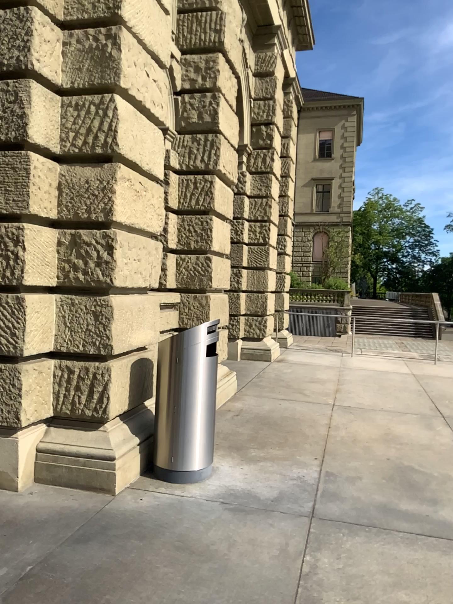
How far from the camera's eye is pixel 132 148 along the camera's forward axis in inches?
156

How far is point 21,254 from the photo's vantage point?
140 inches

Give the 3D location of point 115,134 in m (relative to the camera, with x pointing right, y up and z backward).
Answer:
(-0.85, 1.25, -3.86)

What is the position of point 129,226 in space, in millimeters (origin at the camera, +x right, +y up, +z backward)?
(-765, 550, -3967)

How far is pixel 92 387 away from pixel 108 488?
756 mm

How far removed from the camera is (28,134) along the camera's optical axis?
12.0ft

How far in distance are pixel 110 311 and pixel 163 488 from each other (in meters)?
1.39

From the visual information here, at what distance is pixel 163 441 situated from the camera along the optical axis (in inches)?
154

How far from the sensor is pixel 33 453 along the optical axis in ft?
12.2

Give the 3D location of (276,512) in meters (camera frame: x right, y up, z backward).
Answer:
(0.34, -1.44, -3.30)

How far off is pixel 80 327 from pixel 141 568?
73.4 inches

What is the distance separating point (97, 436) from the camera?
12.4 ft

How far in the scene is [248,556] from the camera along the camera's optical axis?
2.82 metres

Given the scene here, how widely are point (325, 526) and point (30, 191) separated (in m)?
3.06

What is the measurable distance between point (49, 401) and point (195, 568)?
1.78m

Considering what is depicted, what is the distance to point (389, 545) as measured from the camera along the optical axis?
118 inches

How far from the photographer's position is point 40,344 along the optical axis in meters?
3.77
